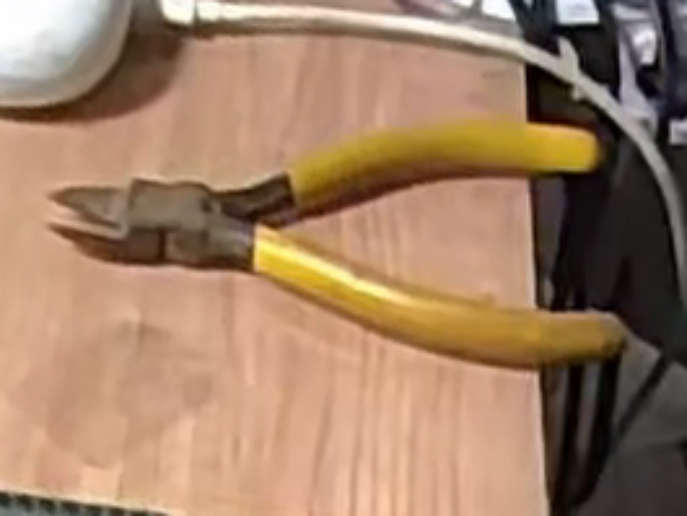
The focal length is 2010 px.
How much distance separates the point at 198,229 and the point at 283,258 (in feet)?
0.067

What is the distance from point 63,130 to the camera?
467mm

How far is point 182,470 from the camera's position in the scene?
38.3 cm

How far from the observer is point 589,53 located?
54.3 cm

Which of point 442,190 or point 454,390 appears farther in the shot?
point 442,190

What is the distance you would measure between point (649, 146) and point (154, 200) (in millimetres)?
159

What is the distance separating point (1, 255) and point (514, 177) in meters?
0.123

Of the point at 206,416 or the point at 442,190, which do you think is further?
the point at 442,190

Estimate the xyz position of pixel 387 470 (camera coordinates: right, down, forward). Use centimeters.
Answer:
(0.9, 4.1, 39.2)

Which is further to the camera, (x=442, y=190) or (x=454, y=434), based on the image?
(x=442, y=190)

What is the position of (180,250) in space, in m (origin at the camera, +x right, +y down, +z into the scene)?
(-0.035, -0.002, 0.430)

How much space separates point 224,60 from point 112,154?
48 millimetres

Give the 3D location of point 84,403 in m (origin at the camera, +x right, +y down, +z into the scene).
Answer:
(-0.051, 0.029, 0.395)

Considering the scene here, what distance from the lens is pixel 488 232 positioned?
1.478 feet

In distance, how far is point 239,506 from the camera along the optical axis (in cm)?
37.7

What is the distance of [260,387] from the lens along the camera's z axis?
0.408 metres

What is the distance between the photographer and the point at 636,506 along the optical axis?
1.054 metres

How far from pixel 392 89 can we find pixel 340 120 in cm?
1.6

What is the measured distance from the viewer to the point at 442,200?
0.458m

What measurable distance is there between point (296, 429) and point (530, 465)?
0.047 metres

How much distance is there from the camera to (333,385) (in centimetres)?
41.3
